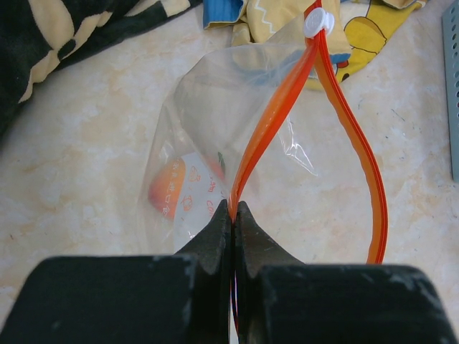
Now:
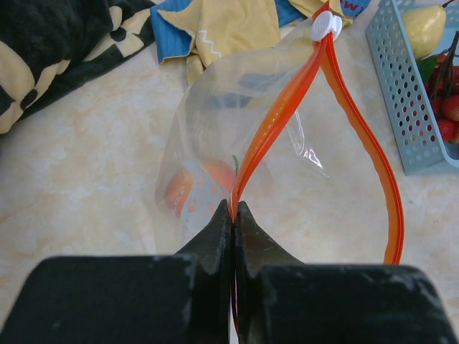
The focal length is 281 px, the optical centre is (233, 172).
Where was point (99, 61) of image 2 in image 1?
[141, 17]
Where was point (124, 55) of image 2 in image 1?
[168, 14]
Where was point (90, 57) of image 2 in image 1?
[132, 12]
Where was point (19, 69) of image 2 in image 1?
[60, 14]
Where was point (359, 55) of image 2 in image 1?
[425, 44]
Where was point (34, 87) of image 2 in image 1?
[73, 36]
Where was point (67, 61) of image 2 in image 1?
[109, 14]
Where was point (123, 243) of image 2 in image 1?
[144, 211]
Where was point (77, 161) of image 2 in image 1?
[108, 121]
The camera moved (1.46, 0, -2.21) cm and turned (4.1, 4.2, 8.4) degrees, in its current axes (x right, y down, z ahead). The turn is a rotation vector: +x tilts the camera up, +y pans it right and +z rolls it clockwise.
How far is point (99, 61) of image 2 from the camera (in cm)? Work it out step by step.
In image 1: (141, 17)
Lens distortion: small
With the camera's turn undone = (141, 17) rotated by (-4.1, -4.2, -8.4) degrees = (101, 54)
Disparity in y = 54 - 61 = -7 px, too small to triangulate
Depth ≈ 40.5 cm
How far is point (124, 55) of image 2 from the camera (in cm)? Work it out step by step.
In image 1: (168, 14)
Lens distortion: small
With the camera's turn undone = (168, 14) rotated by (-4.1, -4.2, -8.4) degrees = (128, 49)
Disparity in y = 49 - 55 = -6 px, too small to triangulate
Depth ≈ 41.2 cm
